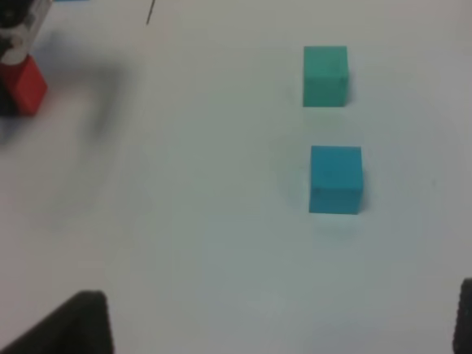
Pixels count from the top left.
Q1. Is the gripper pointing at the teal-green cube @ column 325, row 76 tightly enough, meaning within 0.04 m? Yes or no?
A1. no

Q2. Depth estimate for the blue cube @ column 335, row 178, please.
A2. About 0.378 m.

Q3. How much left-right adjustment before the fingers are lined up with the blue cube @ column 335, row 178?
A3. That's 0.061 m to the right.

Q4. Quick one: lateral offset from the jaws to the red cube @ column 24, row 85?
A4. It comes to 0.211 m to the left.

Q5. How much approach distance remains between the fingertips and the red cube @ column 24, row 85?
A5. 0.370 m.

